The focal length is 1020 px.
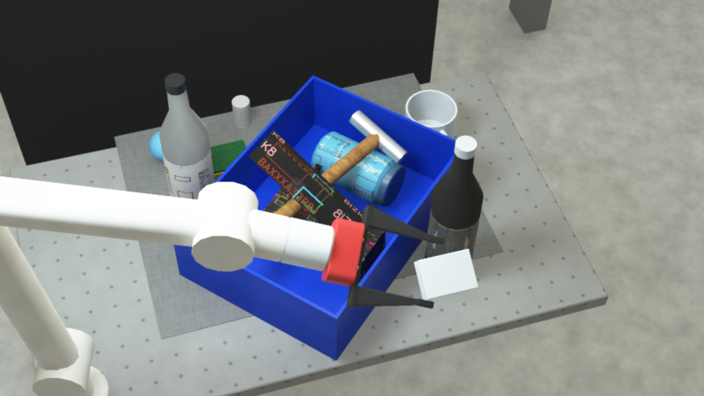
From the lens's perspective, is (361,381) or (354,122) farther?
(361,381)

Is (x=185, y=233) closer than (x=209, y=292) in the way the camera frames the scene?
Yes

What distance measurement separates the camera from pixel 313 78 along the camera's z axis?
1.771m

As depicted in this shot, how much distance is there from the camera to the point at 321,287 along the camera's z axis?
1637mm

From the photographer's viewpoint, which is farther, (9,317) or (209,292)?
(209,292)

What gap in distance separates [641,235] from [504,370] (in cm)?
57.5

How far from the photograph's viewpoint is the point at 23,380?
239.9cm

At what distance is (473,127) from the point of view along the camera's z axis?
1.869 metres

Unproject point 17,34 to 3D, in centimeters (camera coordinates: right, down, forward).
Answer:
(-62.9, -30.8, 191.4)

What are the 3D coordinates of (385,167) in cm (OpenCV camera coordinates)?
(5.5, -5.0, 169.0)

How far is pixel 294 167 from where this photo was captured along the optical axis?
155.5 centimetres

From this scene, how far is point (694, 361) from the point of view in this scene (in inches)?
97.01

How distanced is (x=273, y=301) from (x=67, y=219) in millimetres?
468

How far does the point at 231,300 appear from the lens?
1.612 m

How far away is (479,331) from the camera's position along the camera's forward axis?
5.261 ft

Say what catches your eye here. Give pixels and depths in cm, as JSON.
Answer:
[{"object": "bottle", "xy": [456, 203], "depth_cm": 149.5}, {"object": "cylinder", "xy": [241, 111], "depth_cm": 182.1}, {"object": "jar", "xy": [366, 175], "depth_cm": 169.1}, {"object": "box", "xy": [445, 274], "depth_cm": 123.3}]

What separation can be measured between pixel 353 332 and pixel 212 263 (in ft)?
1.430

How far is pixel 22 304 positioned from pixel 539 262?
833 mm
